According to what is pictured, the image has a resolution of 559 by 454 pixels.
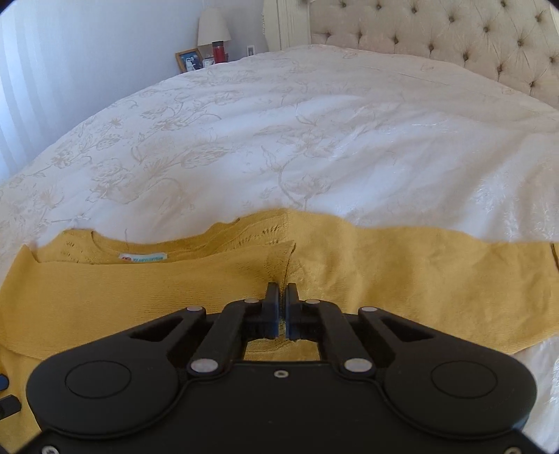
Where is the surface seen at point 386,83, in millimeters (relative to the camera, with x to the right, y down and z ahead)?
(252, -346, 522)

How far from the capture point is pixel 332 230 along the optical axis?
0.780 ft

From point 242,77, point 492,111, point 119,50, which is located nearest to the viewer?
point 492,111

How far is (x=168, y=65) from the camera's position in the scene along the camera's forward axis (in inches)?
49.88

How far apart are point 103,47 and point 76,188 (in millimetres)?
1200

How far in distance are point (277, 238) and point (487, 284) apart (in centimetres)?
20.5

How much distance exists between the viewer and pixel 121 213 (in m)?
0.276

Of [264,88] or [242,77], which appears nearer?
[264,88]

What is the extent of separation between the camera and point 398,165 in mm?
308

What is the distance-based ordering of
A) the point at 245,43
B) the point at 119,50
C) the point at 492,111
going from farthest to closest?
the point at 245,43 > the point at 119,50 > the point at 492,111

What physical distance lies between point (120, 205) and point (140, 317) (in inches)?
6.70

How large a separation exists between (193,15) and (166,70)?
44.4 centimetres

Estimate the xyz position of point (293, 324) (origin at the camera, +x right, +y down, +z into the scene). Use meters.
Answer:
(0.004, 0.038, 0.098)

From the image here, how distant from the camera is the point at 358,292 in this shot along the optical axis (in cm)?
19.1

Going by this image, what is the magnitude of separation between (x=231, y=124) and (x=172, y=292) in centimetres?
30.0

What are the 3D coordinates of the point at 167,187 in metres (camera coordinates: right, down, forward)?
(-0.141, -0.050, 0.297)

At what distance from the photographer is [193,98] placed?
528 millimetres

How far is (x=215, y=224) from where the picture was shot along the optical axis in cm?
25.3

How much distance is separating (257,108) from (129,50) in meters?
1.245

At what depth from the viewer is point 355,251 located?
0.220 meters

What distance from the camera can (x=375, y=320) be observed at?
80mm

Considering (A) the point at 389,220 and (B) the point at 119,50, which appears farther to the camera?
(B) the point at 119,50

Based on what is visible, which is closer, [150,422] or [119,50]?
[150,422]
